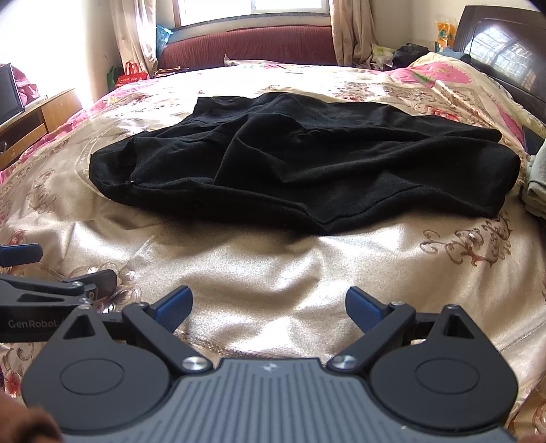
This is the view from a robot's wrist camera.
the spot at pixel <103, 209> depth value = 11.1 inches.
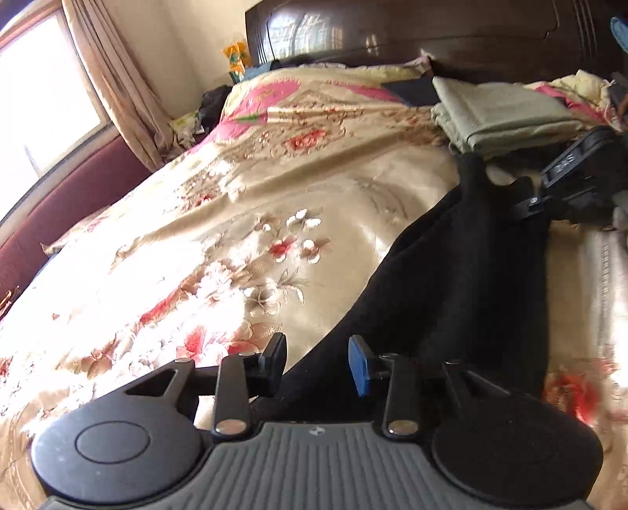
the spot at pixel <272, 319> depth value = 10.4 inches.
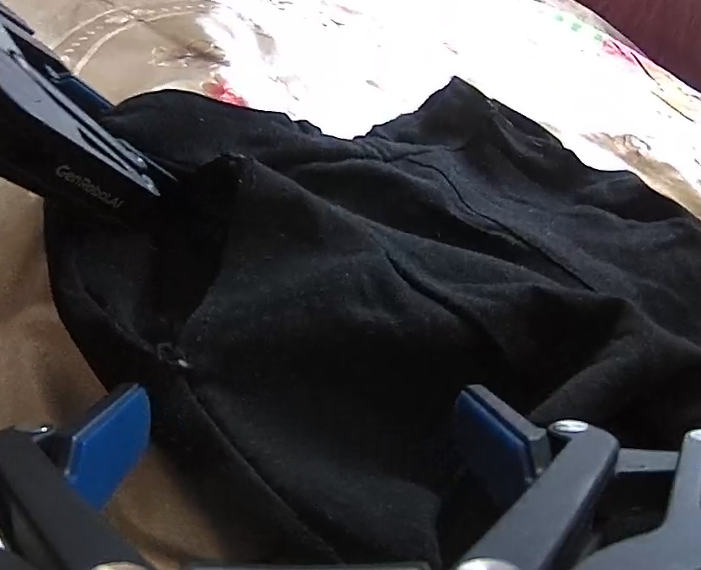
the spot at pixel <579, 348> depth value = 8.9 inches.
